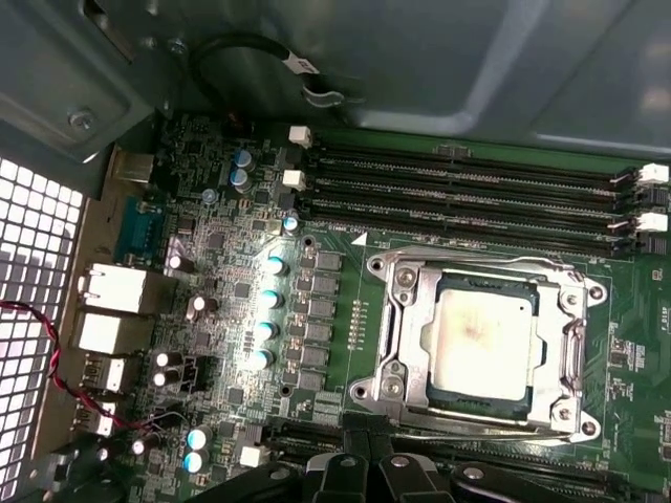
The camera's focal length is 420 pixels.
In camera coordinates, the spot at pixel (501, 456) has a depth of 6.6 inches.
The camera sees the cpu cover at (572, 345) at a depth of 6.7 inches.
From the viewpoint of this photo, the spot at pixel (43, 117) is 4.9 inches away.
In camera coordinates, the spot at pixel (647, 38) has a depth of 4.7 inches.
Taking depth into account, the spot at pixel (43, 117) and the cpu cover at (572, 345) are 8.1 inches apart.
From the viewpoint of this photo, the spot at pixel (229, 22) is 5.5 inches away.
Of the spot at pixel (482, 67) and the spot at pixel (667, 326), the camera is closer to the spot at pixel (482, 67).
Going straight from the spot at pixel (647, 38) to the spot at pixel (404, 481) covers 5.5 inches.
